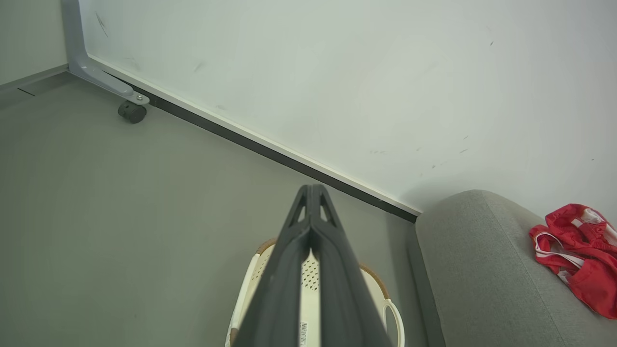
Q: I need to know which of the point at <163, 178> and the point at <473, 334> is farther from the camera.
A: The point at <163, 178>.
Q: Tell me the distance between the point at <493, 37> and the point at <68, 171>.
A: 38.0 in.
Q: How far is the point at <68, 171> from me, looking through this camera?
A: 18.3 in.
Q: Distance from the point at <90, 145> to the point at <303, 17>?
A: 22.5 in.
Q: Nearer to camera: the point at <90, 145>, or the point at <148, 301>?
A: The point at <148, 301>.
